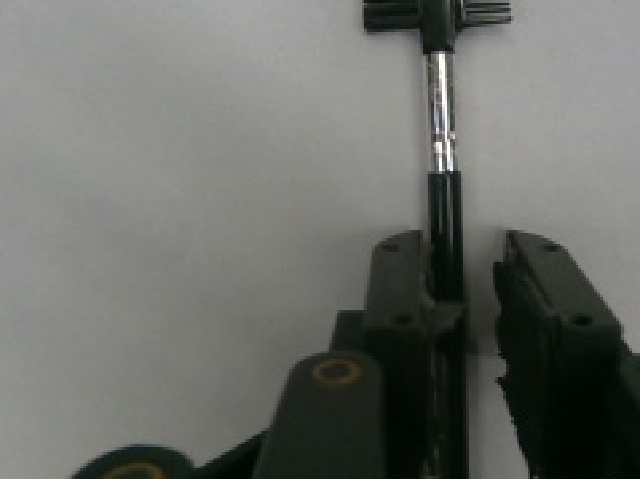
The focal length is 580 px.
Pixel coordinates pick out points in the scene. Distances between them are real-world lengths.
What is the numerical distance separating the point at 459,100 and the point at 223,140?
0.144 feet

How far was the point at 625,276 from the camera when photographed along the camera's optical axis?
10.1 centimetres

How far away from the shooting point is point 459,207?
103 millimetres

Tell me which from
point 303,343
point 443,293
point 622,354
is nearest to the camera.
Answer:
point 622,354

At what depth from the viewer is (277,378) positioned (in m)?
0.115

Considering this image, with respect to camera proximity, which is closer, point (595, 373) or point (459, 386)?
point (595, 373)

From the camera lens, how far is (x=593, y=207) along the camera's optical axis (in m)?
0.101

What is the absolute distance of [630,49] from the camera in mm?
97

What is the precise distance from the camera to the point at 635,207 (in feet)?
0.327

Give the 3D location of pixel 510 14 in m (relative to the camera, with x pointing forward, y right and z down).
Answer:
(0.098, 0.033, -0.039)

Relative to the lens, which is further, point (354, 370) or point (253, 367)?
point (253, 367)

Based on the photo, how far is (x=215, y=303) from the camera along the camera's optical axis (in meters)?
0.116

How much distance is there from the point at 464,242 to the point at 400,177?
17 millimetres

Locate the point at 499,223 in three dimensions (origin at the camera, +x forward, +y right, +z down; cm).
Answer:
(10.4, 3.3, -0.3)

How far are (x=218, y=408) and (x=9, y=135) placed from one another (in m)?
0.064

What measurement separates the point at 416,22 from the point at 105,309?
79mm

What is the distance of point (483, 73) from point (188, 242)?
2.48 inches

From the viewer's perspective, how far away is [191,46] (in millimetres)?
111

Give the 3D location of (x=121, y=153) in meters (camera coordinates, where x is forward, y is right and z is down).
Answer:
(0.115, -0.036, -0.016)

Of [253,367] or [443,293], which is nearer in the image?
[443,293]

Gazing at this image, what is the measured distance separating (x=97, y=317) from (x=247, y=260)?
0.032m

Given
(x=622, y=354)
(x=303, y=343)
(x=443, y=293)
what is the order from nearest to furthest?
(x=622, y=354) → (x=443, y=293) → (x=303, y=343)

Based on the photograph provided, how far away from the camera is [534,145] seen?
0.102 m
